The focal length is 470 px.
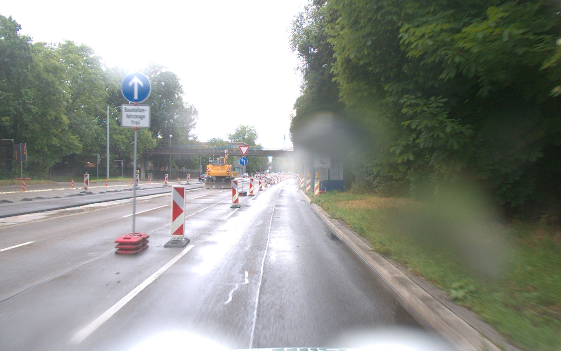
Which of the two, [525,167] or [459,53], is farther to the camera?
[525,167]

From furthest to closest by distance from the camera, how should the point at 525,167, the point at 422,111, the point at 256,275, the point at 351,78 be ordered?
the point at 351,78, the point at 525,167, the point at 422,111, the point at 256,275

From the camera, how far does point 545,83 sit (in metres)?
8.89

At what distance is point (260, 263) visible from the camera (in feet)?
27.5

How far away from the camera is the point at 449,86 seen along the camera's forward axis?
1013 centimetres

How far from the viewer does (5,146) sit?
42.3 meters

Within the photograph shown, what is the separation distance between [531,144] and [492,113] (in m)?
1.33

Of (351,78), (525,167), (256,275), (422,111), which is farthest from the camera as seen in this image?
(351,78)

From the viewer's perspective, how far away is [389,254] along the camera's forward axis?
8.55 m

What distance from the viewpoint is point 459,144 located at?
35.8 feet

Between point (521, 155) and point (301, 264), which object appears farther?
point (521, 155)

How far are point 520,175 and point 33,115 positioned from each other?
46.0 m

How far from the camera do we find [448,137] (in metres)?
9.50

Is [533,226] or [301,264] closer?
[301,264]

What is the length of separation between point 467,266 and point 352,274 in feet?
5.65

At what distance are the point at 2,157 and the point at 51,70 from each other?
33.7 ft

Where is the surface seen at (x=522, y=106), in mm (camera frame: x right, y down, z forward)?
(5399, -1421, 10726)

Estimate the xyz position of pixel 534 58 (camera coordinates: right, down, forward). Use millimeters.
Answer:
(4389, -1916, 8302)

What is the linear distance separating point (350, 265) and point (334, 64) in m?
6.18

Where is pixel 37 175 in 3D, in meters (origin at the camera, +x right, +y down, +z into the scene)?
(-26.27, 0.24, 50.14)

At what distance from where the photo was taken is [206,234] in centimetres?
1250

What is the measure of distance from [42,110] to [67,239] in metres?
42.6

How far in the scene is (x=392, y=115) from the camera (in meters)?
11.5
